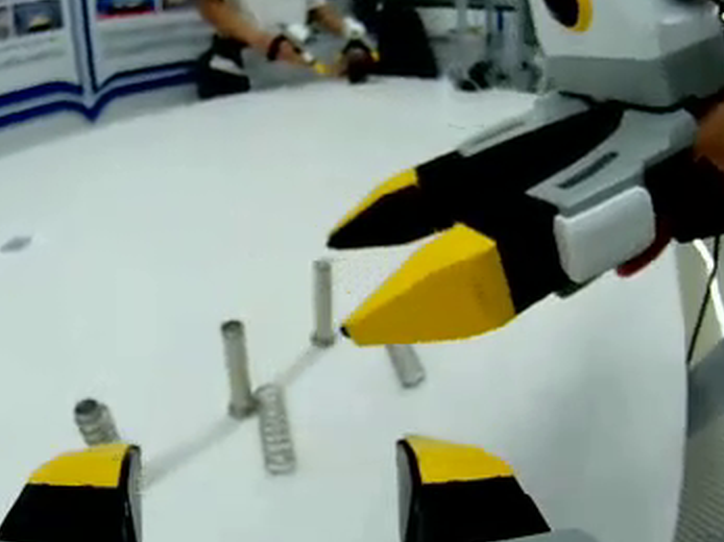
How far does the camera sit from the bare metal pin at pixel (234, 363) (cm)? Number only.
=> 20.7
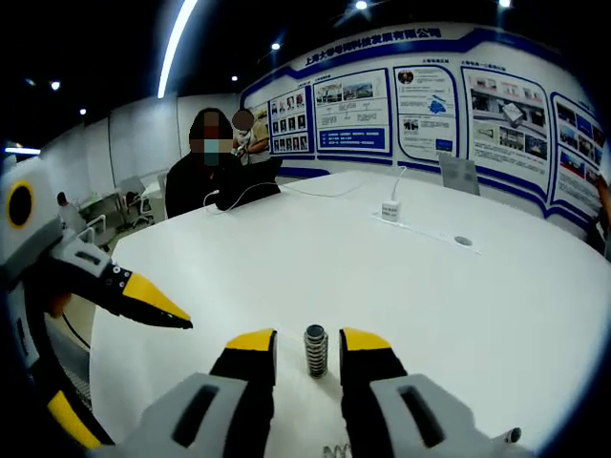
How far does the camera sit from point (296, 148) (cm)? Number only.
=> 309.7
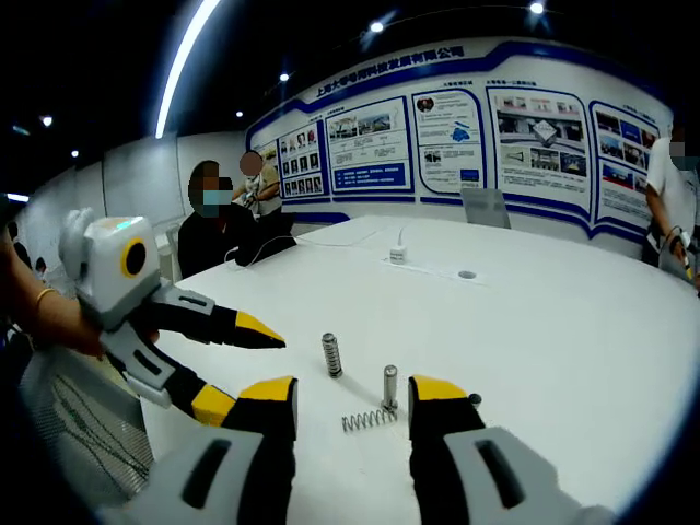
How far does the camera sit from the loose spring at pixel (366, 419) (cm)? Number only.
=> 18.7
